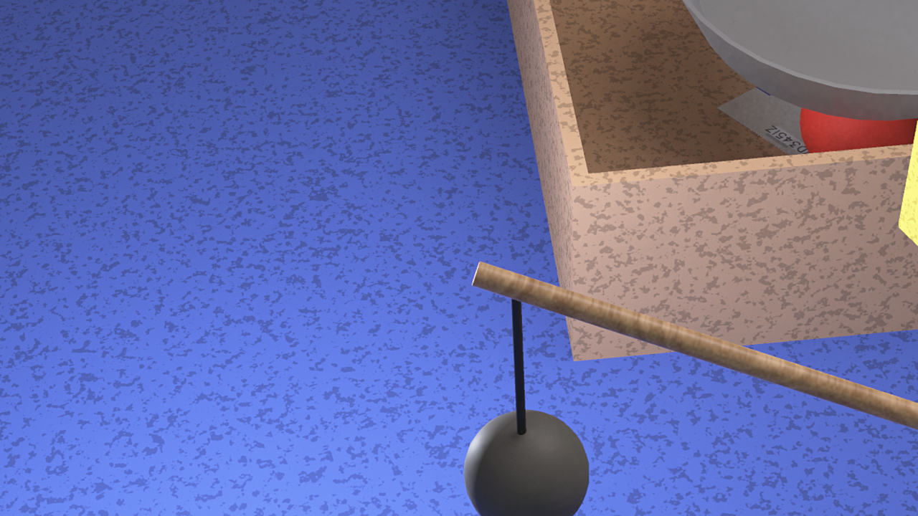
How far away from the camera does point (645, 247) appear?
74.4cm

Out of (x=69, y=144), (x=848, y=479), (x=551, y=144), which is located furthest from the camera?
(x=69, y=144)

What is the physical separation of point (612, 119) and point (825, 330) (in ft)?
0.722

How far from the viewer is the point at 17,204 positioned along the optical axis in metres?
0.920

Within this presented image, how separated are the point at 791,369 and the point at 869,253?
0.484 meters

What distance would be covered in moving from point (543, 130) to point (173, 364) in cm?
24.5

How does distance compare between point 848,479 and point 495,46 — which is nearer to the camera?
point 848,479

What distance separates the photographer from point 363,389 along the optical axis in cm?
78.8

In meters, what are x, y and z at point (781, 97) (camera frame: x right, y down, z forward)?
(0.179, -0.089, 0.833)

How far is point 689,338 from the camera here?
11.66 inches

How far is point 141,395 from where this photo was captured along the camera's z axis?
2.604 ft

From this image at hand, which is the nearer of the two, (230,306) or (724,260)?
(724,260)

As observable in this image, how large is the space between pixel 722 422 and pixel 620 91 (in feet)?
0.935

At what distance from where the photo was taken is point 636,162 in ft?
2.992

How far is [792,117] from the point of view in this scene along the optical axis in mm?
937

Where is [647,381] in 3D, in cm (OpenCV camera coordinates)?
(9.9, 6.5, 78.1)

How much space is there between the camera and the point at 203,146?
3.126 ft

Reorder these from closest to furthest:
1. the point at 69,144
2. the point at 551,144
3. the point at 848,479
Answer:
the point at 848,479, the point at 551,144, the point at 69,144

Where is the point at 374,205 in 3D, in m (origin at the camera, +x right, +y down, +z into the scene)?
(-0.051, -0.032, 0.900)

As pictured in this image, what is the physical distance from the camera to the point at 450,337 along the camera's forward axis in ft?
2.669

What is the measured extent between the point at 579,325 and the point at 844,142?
0.649 ft

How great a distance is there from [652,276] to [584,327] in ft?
0.156

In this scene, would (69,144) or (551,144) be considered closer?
(551,144)
